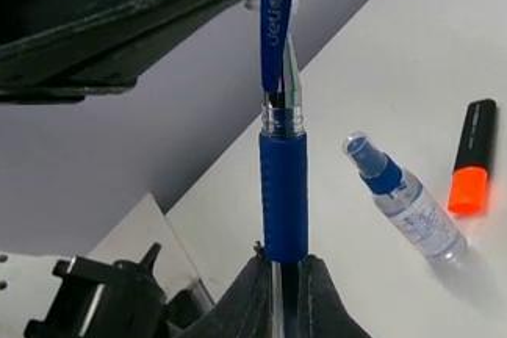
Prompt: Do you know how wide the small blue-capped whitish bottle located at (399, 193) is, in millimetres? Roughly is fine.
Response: 29 millimeters.

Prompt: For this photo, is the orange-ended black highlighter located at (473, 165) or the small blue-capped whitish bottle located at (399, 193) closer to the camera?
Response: The small blue-capped whitish bottle.

